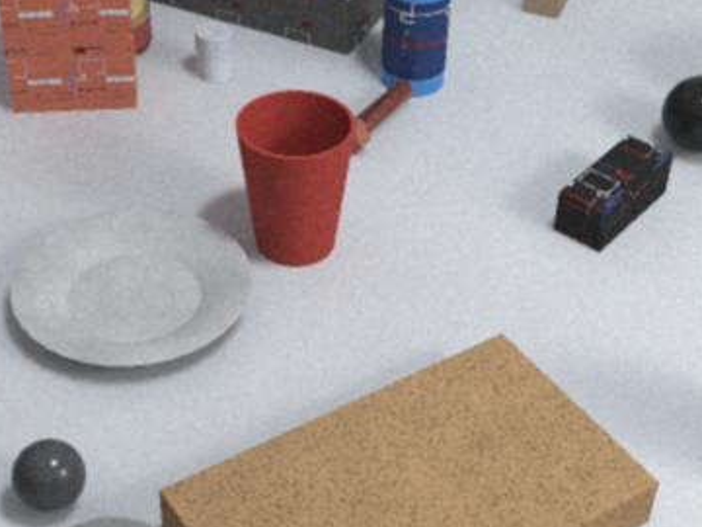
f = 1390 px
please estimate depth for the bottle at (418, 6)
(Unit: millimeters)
1016
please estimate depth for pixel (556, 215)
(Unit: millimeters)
938
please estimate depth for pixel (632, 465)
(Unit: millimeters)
743
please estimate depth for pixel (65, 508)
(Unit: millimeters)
741
